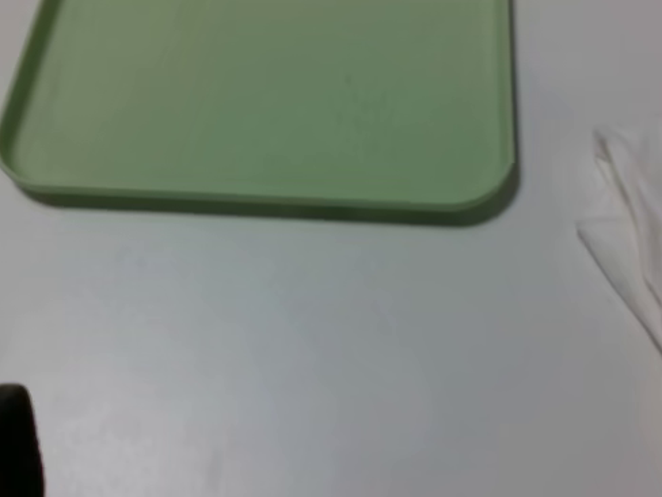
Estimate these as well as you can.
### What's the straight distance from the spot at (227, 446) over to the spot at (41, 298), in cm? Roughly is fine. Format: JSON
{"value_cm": 11}

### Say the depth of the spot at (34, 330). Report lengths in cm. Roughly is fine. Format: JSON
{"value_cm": 36}

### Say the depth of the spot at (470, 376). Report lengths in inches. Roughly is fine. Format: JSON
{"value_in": 13}

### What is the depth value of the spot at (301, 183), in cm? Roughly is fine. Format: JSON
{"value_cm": 39}

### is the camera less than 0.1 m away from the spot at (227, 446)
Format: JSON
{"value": false}

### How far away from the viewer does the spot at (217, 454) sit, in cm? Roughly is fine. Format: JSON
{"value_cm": 32}

